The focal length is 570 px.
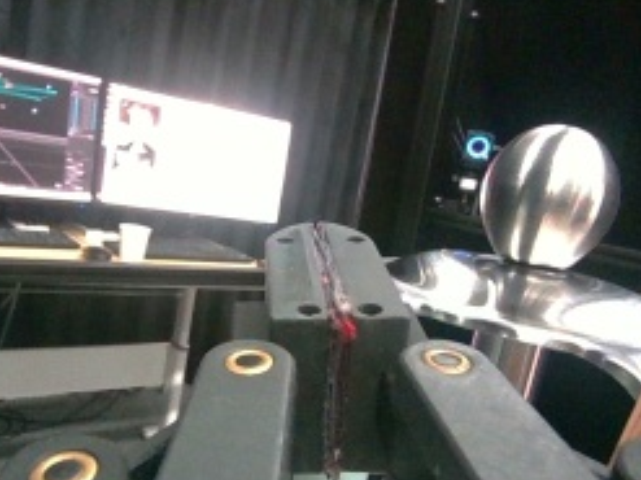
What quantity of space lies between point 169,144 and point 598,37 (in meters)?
1.117

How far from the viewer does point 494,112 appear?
4.954 feet

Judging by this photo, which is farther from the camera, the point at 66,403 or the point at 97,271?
the point at 66,403

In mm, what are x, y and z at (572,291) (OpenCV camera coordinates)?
(57, 12, 136)

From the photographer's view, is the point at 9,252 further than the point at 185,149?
No

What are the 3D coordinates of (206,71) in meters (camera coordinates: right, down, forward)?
(-0.438, -0.641, 2.125)

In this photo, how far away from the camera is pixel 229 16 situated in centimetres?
215.2

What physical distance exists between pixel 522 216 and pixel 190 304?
5.625ft

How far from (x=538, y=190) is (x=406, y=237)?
4.876ft

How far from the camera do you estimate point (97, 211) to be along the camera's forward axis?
1.662 metres

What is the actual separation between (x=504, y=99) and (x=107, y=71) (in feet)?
4.212

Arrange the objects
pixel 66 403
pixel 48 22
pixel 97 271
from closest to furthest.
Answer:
pixel 97 271 → pixel 48 22 → pixel 66 403

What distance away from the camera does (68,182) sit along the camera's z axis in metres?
1.487

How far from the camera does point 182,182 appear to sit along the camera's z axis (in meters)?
1.690

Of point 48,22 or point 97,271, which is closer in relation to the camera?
point 97,271

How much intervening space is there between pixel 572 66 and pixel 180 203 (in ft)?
3.591

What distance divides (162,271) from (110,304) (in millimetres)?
935

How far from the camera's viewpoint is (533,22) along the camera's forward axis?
1.427 meters

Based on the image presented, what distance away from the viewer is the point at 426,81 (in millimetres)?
1583

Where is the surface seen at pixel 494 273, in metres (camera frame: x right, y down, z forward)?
(0.041, 0.008, 0.141)

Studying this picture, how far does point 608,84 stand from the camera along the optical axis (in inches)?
50.94

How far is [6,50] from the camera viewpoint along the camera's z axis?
1.683 m

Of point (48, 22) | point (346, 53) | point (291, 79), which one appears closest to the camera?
point (48, 22)
